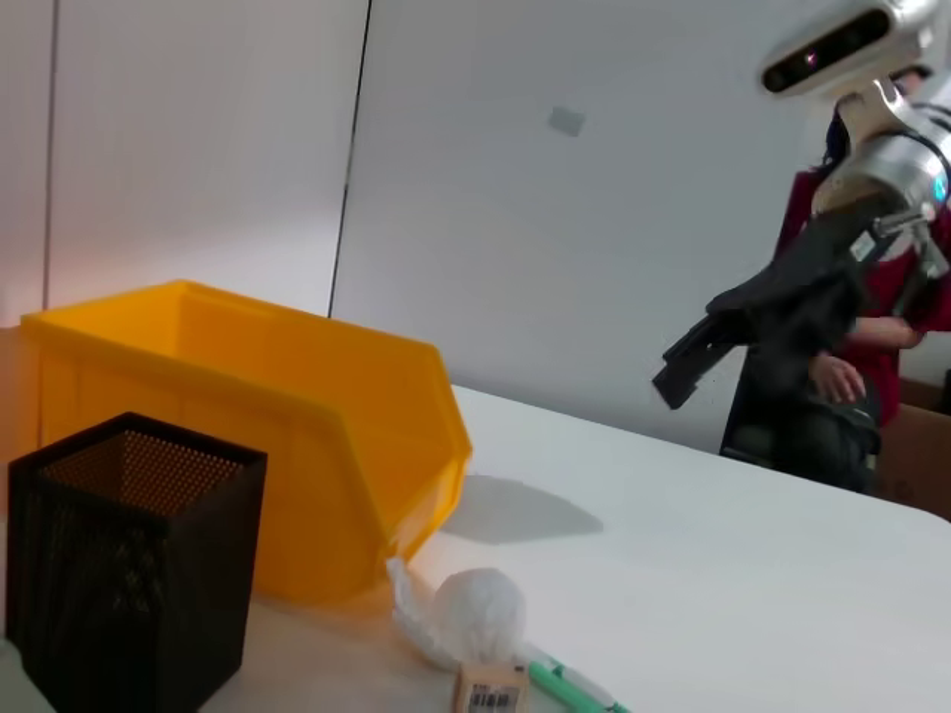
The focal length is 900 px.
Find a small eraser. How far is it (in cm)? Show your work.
Location: (486, 689)
Edge pixels: (456, 688), (528, 688)
Size in pixels = 528 - 456 = 72 px
True size ≈ 3.3 cm
Distance from the camera = focal length * true size / size in pixels = 900 * 3.3 / 72 = 41.2 cm
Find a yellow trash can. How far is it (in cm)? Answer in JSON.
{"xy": [381, 464], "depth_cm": 57.2}
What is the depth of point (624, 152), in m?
0.819
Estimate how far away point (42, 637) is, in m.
0.356
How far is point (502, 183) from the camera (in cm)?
85.3
